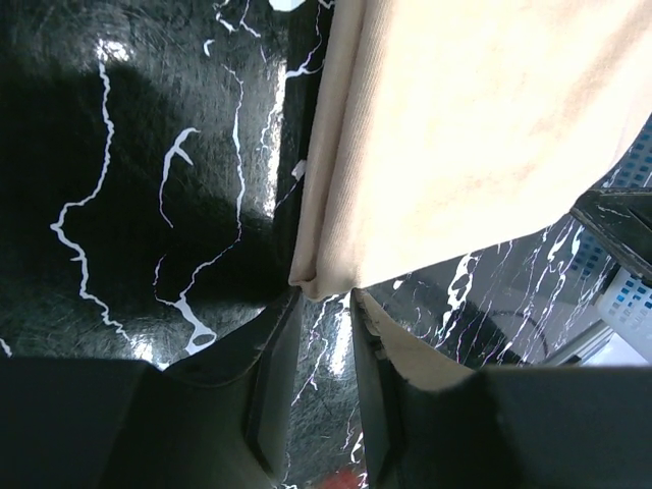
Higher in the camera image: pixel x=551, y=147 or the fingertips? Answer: pixel x=551, y=147
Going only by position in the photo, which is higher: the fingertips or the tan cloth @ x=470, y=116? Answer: the tan cloth @ x=470, y=116
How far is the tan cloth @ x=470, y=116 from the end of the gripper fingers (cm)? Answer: about 8.9 centimetres
